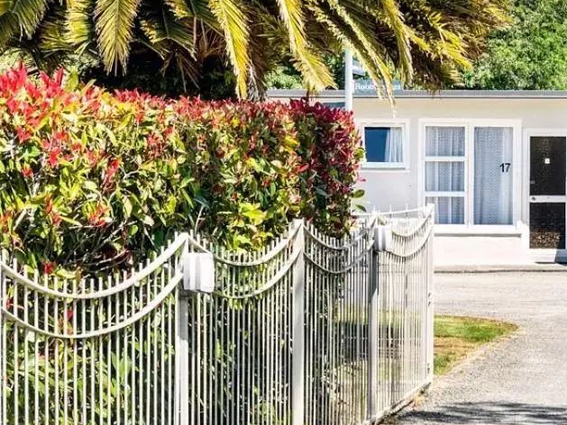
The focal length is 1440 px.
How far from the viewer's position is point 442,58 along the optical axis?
1372cm

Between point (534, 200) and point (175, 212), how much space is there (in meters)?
21.6

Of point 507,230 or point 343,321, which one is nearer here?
point 343,321

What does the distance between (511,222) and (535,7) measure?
2219 cm

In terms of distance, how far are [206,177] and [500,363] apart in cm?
665

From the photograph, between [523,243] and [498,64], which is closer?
[523,243]

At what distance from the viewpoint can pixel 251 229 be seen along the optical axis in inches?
340

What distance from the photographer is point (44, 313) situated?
538 cm

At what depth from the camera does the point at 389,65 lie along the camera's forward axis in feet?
39.9

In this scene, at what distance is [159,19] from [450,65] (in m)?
4.31

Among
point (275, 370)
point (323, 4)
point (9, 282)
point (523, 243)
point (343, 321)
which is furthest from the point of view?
point (523, 243)

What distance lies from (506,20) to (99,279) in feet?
28.3

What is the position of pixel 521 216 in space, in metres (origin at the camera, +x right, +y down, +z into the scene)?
(4.59, 0.09, 27.67)

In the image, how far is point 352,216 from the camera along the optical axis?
11680 mm

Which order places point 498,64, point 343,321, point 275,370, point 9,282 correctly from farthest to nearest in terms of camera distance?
1. point 498,64
2. point 343,321
3. point 275,370
4. point 9,282

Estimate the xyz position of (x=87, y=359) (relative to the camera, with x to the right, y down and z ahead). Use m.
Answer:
(-0.75, 0.57, 5.72)

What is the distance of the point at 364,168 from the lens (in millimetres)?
28257

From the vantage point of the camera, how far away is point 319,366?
29.9 feet

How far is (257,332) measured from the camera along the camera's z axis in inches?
313

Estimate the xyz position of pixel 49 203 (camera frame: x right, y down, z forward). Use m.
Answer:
(-0.92, -0.04, 5.79)

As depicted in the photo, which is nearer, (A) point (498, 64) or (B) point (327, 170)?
(B) point (327, 170)

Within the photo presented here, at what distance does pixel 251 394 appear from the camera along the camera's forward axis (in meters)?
7.78

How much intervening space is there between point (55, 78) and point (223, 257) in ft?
3.98
